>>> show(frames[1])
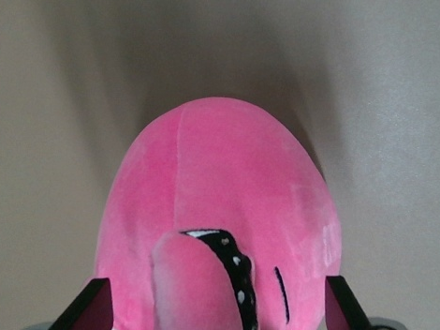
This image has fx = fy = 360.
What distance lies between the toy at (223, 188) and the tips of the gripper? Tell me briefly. 1.8 inches away.
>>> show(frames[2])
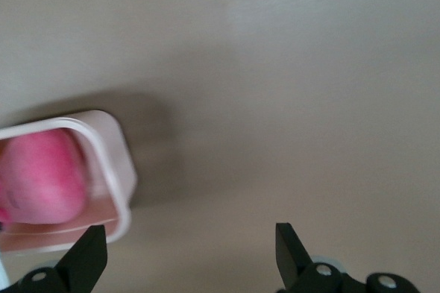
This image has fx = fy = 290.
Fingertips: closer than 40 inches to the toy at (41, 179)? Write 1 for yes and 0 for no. 1
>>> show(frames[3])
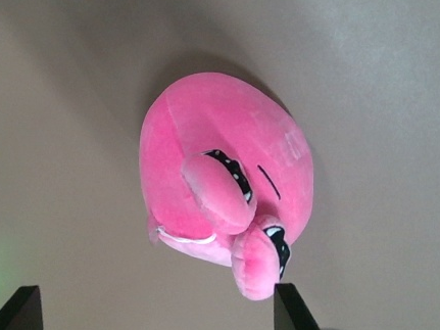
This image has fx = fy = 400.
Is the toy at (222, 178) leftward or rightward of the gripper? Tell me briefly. Right, that's it.
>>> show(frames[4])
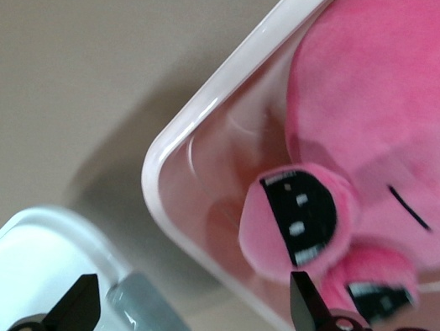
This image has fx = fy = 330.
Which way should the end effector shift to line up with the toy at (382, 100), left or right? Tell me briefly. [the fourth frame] Right, judging by the image.
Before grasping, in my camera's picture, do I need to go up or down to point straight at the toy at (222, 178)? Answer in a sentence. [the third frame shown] Head up to aim at the toy at (222, 178).
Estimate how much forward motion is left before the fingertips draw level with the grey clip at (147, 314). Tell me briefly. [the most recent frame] Around 4.1 inches to go.
